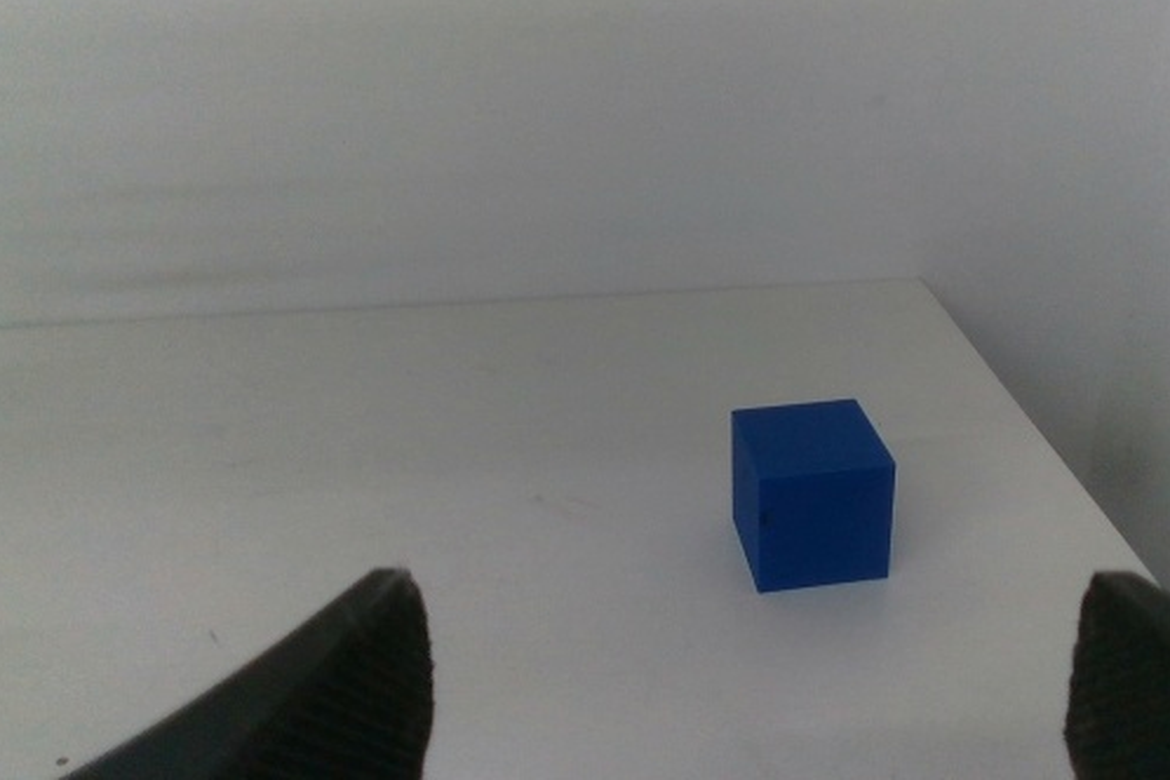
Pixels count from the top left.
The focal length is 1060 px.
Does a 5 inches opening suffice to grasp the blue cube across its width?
yep
